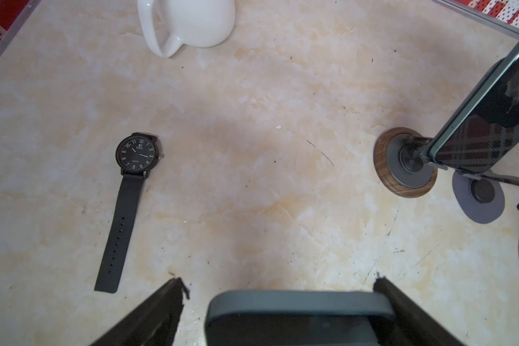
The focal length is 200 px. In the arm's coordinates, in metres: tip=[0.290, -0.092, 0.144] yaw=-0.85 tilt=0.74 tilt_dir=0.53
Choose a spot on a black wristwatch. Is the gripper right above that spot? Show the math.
Black wristwatch: pixel (137, 150)
Spot straight below the gripper: (254, 256)
Gap right in the picture ~ -0.132 m
Gap up in the picture ~ 0.106 m
Picture right, in the arm's axes = (cos(yaw), sin(yaw)) = (cos(-0.85), sin(-0.85)) = (0.660, -0.751)
Picture up, in the arm's axes = (-sin(yaw), cos(yaw)) = (0.751, 0.660)
Move = gap right * picture right + gap up * picture up = -0.132 * (0.660, -0.751) + 0.106 * (0.751, 0.660) = (-0.008, 0.169) m
New position = tip + move = (0.290, -0.092) + (-0.008, 0.169) = (0.282, 0.077) m
Length of the move = sqrt((-0.008)**2 + 0.169**2) = 0.169 m
Lined up (within 0.02 m)? 0.169 >= 0.02, so no
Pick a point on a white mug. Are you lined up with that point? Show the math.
White mug: pixel (197, 21)
Spot straight below the gripper: (254, 256)
Gap right in the picture ~ -0.075 m
Gap up in the picture ~ 0.240 m
Picture right, in the arm's axes = (cos(yaw), sin(yaw)) = (cos(-0.85), sin(-0.85)) = (0.660, -0.751)
Picture up, in the arm's axes = (-sin(yaw), cos(yaw)) = (0.751, 0.660)
Move = gap right * picture right + gap up * picture up = -0.075 * (0.660, -0.751) + 0.240 * (0.751, 0.660) = (0.131, 0.215) m
New position = tip + move = (0.290, -0.092) + (0.131, 0.215) = (0.421, 0.123) m
Length of the move = sqrt(0.131**2 + 0.215**2) = 0.252 m
Lined up (within 0.02 m)? 0.252 >= 0.02, so no
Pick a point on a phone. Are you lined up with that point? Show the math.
Phone: pixel (484, 134)
Spot straight below the gripper: (254, 256)
Gap right in the picture ~ 0.204 m
Gap up in the picture ~ 0.107 m
Picture right, in the arm's axes = (cos(yaw), sin(yaw)) = (cos(-0.85), sin(-0.85)) = (0.660, -0.751)
Picture up, in the arm's axes = (-sin(yaw), cos(yaw)) = (0.751, 0.660)
Move = gap right * picture right + gap up * picture up = 0.204 * (0.660, -0.751) + 0.107 * (0.751, 0.660) = (0.215, -0.083) m
New position = tip + move = (0.290, -0.092) + (0.215, -0.083) = (0.505, -0.175) m
Length of the move = sqrt(0.215**2 + (-0.083)**2) = 0.230 m
Lined up (within 0.02 m)? 0.230 >= 0.02, so no
